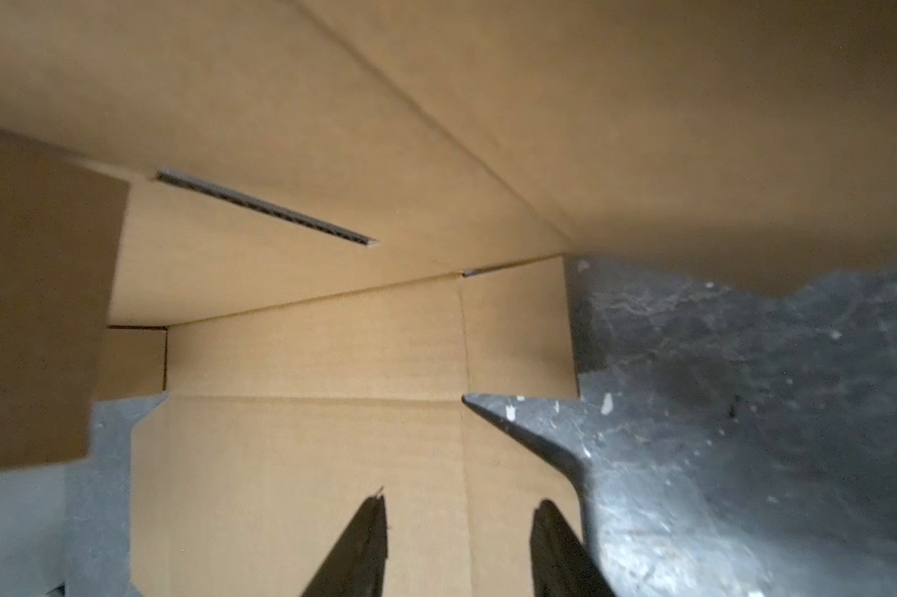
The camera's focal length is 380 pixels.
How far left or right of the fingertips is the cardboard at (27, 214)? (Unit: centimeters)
About 6.5 centimeters to the left.
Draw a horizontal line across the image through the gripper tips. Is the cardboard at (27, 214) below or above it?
The cardboard at (27, 214) appears above the gripper tips in the image.
